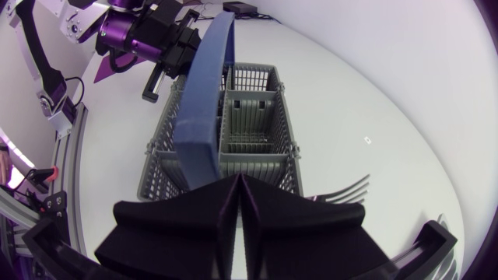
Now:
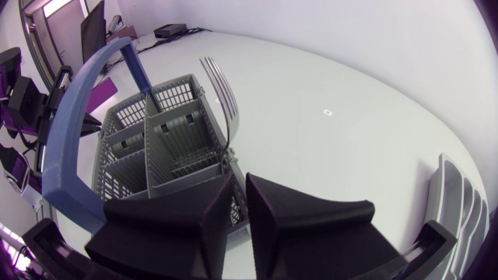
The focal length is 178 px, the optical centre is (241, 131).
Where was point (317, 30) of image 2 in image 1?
[379, 62]
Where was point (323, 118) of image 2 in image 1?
[361, 144]
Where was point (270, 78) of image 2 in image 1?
[328, 90]
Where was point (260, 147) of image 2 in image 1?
[306, 149]
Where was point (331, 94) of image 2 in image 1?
[373, 125]
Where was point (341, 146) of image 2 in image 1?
[368, 173]
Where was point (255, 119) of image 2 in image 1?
[308, 123]
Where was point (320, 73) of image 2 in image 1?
[370, 103]
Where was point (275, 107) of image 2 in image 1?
[326, 119]
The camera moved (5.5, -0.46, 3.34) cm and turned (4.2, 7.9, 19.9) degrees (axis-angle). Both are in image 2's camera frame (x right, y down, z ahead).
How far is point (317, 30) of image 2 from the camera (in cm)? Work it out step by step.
Match in image 1: (379, 62)
Lens distortion: too large to triangulate
Estimated depth ≈ 47.4 cm
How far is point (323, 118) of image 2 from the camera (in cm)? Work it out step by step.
Match in image 1: (361, 144)
Lens distortion: too large to triangulate
Estimated depth ≈ 32.2 cm
